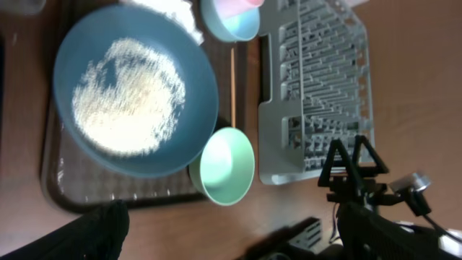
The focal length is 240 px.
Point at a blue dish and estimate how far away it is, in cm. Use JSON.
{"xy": [118, 22], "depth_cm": 27.5}
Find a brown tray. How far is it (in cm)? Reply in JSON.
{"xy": [81, 185], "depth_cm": 25.8}
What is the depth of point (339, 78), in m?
0.722
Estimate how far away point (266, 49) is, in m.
0.501
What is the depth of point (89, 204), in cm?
26.2
